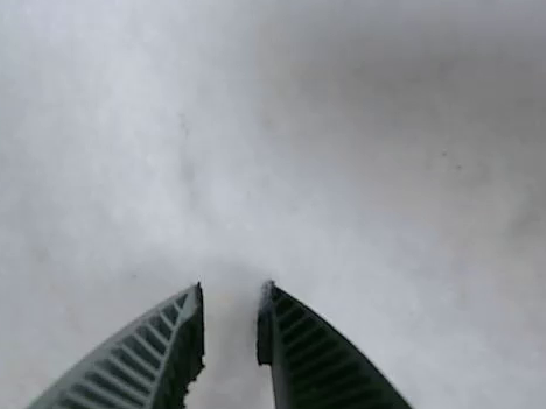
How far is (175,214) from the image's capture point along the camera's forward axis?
0.14 meters

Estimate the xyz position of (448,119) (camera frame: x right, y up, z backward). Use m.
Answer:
(0.040, 0.020, -0.126)

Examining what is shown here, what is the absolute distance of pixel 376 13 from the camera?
0.13m

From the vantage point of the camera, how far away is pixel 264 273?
0.13 m

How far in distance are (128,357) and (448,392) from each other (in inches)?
2.91

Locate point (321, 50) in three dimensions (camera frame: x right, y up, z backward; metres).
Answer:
(0.012, 0.038, -0.132)

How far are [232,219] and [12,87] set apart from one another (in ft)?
0.25

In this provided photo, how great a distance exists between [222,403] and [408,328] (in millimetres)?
51

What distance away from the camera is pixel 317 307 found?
13.2 cm

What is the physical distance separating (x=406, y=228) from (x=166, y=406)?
0.07m

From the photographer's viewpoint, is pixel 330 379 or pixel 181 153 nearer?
pixel 330 379

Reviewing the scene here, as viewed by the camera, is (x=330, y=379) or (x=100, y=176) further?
(x=100, y=176)

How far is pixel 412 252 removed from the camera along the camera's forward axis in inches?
5.02

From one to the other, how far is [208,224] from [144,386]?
50mm

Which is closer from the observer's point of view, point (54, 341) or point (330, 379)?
point (330, 379)

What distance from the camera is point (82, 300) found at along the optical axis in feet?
0.47

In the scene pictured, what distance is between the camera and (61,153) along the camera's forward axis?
145mm

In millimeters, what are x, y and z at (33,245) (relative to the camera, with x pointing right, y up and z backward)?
(-69, -12, -146)

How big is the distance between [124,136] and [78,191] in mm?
20

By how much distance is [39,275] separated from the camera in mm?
146

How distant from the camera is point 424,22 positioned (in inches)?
5.00
